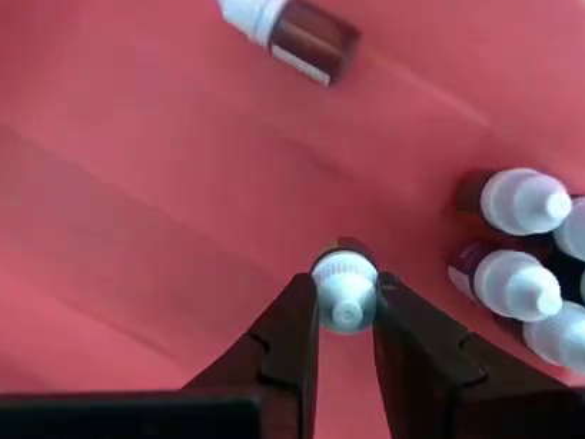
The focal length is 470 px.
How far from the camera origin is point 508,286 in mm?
115

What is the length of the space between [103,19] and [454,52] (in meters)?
0.116

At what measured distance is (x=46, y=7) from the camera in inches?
6.01

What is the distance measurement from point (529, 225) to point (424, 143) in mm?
49

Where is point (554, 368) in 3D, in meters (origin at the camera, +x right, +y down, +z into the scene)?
(0.088, 0.050, 0.154)

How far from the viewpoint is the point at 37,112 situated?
0.512ft

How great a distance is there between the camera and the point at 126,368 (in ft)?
0.534

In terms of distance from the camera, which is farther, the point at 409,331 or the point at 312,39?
the point at 312,39

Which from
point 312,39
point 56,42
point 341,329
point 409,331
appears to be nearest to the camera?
point 409,331

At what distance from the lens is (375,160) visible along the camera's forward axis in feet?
0.503

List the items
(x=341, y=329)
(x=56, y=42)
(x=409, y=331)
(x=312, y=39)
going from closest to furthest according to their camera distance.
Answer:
(x=409, y=331) < (x=341, y=329) < (x=312, y=39) < (x=56, y=42)

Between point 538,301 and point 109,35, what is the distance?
151mm

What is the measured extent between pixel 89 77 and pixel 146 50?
0.84 inches

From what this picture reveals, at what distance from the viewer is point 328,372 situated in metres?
0.160

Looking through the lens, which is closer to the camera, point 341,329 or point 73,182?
point 341,329

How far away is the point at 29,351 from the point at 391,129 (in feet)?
0.480

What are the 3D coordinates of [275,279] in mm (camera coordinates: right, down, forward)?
(-6, 20, 158)

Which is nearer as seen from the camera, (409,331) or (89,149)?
(409,331)

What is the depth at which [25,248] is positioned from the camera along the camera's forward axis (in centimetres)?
16.0

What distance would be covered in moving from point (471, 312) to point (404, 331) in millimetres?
90

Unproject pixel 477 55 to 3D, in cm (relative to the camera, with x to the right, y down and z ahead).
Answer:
(6.0, -5.4, 14.9)

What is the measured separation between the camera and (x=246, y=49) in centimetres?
15.2

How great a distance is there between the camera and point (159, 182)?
157 mm
